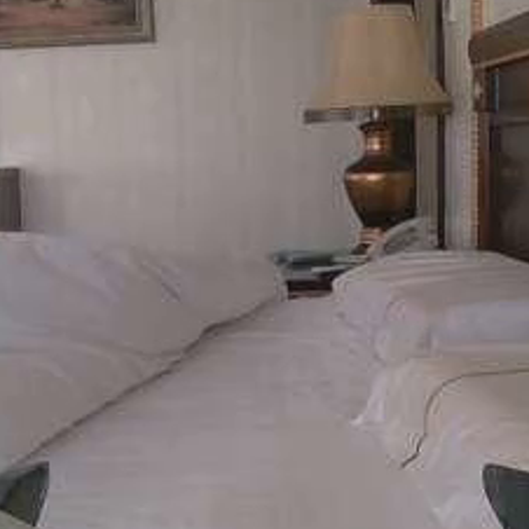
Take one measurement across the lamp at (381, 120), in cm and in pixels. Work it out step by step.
Real size ~ 54.5 cm
Opposite edges: (339, 18), (413, 195)
Apparent size = sqrt((413 - 339)**2 + (195 - 18)**2) = 192 px
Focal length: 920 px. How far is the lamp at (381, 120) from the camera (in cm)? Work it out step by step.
Distance from the camera = focal length * real size / apparent size = 920 * 54.5 / 192 = 261.1 cm
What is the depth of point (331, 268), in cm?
240.2
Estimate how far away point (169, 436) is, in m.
1.17
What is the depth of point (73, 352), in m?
1.20
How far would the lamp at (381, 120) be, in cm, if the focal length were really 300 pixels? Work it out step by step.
Distance from the camera = focal length * real size / apparent size = 300 * 54.5 / 192 = 85.2 cm
